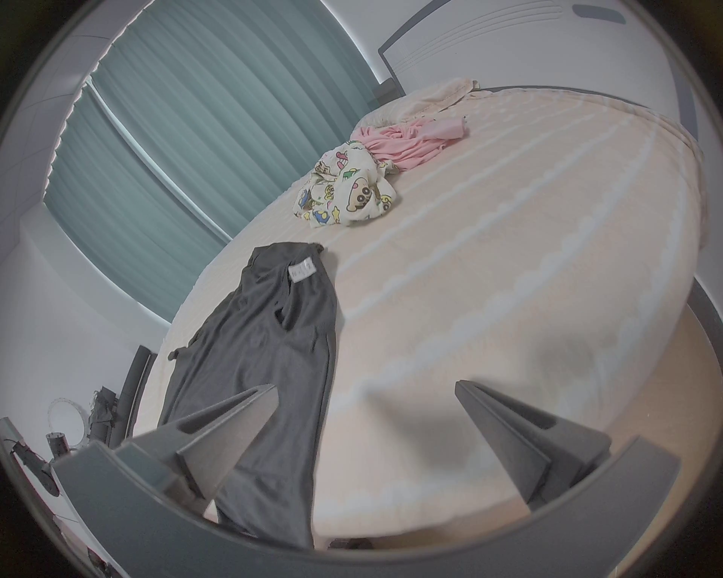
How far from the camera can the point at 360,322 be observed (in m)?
0.18

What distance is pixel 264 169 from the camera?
4.248 ft

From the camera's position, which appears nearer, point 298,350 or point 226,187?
point 298,350

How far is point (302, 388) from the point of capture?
6.28 inches

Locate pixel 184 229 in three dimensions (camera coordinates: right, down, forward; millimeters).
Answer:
(-1600, -541, 1350)

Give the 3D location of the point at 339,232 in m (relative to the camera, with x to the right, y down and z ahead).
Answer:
(-0.034, -0.093, 0.310)

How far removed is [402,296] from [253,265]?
1.092 ft

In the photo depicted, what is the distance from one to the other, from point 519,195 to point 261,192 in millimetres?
1733

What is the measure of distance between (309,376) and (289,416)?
40 millimetres

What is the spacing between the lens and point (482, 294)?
0.426ft

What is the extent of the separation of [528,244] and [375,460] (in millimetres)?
197

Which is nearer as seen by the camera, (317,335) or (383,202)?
(317,335)

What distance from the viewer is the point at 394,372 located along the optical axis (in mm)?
132

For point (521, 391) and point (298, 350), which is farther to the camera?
point (298, 350)

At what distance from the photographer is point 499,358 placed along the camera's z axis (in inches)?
3.95

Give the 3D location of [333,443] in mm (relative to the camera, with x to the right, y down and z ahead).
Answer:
(-20, 113, 120)

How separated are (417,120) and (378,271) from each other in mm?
464

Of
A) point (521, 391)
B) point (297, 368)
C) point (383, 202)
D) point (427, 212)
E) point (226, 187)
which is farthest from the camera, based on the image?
point (226, 187)

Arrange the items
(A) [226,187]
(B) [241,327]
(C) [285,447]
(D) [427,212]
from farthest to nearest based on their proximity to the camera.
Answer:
(A) [226,187] → (B) [241,327] → (D) [427,212] → (C) [285,447]

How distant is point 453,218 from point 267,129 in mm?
1644

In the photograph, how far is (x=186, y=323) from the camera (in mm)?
631

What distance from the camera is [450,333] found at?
0.13 meters

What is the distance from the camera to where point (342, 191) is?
0.27 metres
